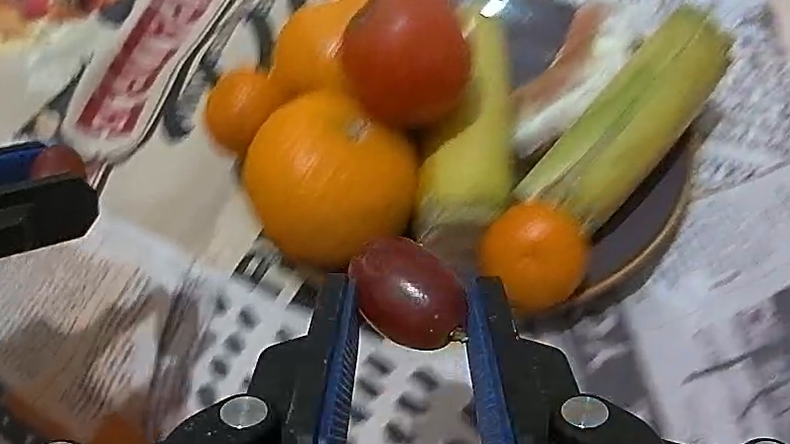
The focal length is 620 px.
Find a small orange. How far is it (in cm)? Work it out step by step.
Pixel: (535, 244)
Endpoints: (499, 216), (574, 291)
Span in pixels = √((574 − 499)² + (291 − 216)²) = 106 px
Actual span ≈ 3.4 cm
Distance = focal length × actual span ÷ span in pixels = 620 × 3.4 ÷ 106 = 19.9 cm
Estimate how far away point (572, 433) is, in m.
0.074
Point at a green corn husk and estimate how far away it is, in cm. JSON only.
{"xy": [651, 101], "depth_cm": 21.4}
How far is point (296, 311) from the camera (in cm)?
22.6
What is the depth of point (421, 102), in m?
0.209
